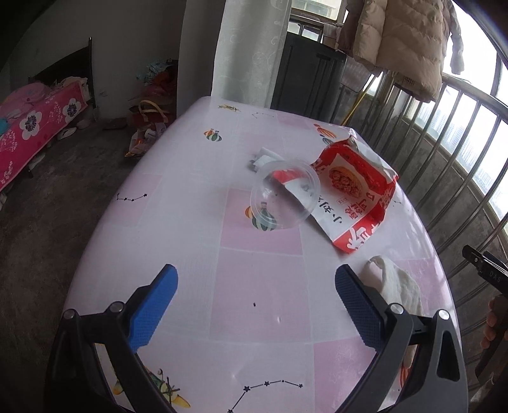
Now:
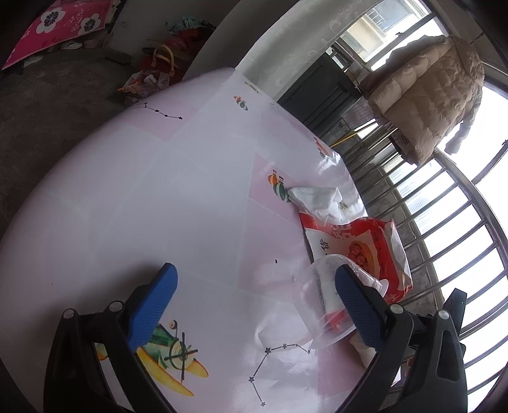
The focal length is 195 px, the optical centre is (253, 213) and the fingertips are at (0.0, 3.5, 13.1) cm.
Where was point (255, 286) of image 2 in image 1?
[229, 334]
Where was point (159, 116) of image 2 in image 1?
[128, 203]
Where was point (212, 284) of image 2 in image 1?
[185, 340]
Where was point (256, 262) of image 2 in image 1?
[228, 312]
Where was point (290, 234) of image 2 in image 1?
[274, 268]
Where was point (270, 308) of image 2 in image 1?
[248, 351]
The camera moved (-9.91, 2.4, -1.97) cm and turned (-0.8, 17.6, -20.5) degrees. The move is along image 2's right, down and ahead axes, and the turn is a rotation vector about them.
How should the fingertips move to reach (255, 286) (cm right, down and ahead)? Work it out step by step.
In image 1: (229, 334)
Lens distortion: too large to triangulate
Depth ≈ 14.7 cm
Right of the camera ≈ 0.2 cm
Down from the camera ≈ 5.8 cm
From the fingertips = (right, down, depth) − fingertips = (0.2, 5.8, 14.7) − (0.0, 3.5, 13.1) = (0.2, 2.3, 1.6) cm
Between the fingers? no
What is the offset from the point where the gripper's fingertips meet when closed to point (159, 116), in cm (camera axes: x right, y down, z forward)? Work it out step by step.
In image 1: (128, 203)
Lens distortion: too large to triangulate
Depth ≈ 17.5 cm
Right of the camera ≈ -10.3 cm
Down from the camera ≈ -10.5 cm
From the fingertips = (right, down, depth) − fingertips = (-10.3, -10.5, 17.5) − (0.0, 3.5, 13.1) = (-10.3, -14.0, 4.4) cm
Between the fingers? no
